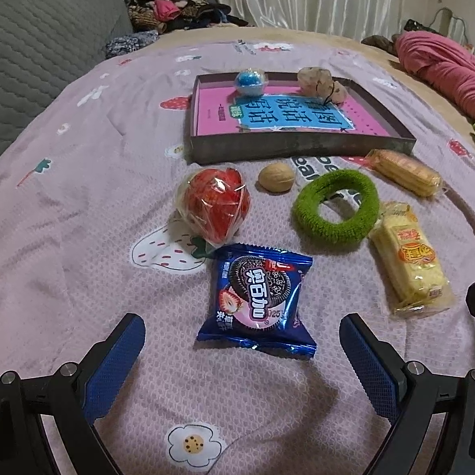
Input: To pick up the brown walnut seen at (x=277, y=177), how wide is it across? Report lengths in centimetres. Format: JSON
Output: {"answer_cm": 3.5}
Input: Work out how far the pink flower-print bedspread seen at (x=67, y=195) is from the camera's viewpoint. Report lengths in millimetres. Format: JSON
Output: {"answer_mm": 223}
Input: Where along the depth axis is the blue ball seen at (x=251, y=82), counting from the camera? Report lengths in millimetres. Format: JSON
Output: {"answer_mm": 327}
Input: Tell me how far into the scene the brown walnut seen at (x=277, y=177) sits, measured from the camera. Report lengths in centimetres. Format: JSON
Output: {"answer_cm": 22.7}
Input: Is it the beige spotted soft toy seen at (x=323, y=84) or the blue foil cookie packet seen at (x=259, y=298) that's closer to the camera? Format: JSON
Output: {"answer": "blue foil cookie packet"}
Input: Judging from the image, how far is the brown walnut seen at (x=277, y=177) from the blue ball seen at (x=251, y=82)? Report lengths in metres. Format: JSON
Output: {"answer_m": 0.214}
